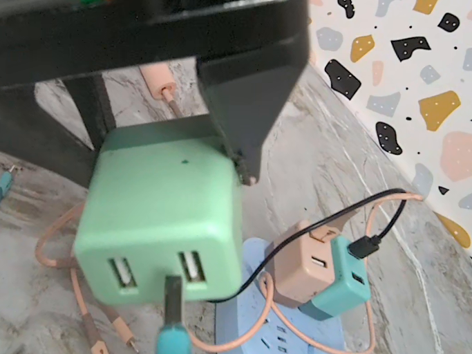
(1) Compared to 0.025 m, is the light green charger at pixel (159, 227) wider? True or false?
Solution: true
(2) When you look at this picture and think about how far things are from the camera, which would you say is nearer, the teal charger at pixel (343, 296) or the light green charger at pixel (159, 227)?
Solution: the light green charger
